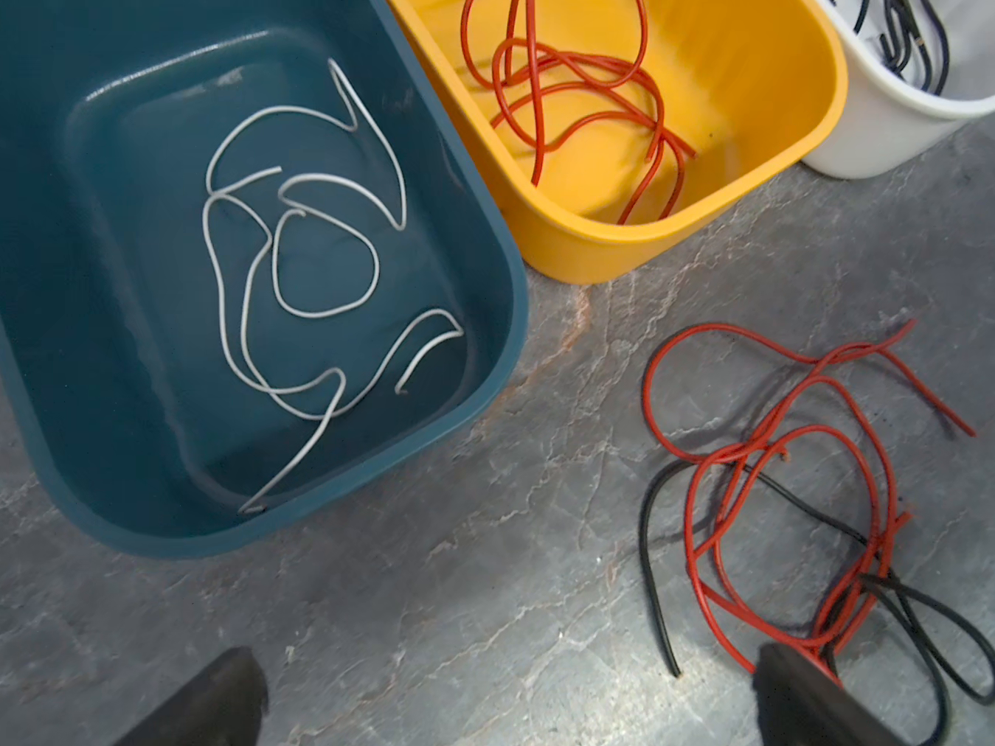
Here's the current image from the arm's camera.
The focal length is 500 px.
Horizontal direction for moving the yellow bin at pixel (743,65) to the dark teal rectangular plastic tub at pixel (84,72)? (left/right)
a: left
b: right
Answer:
a
Does 0.4 metres of forward motion overshoot the dark teal rectangular plastic tub at pixel (84,72), in terms of where the gripper's fingertips end up?
a: No
b: Yes
Answer:
b
